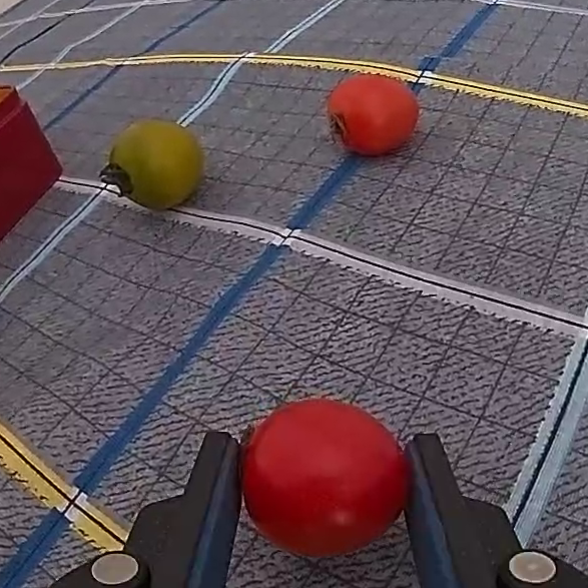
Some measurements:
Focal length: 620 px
In top-left-origin pixel coordinates, would checking whether the y of the green fruit at <153, 161> exceeds the y of the red fruit at <321, 473> return true?
no
Which way, right or left in the camera view, would the green fruit at <153, 161> need to slide to close the horizontal gap with the red fruit at <321, 473>?
right
To put a marker next to the red fruit at <321, 473> on the side nearest the green fruit at <153, 161>, should it go on the left or right of the red fruit at <321, 473> in the photo?
left
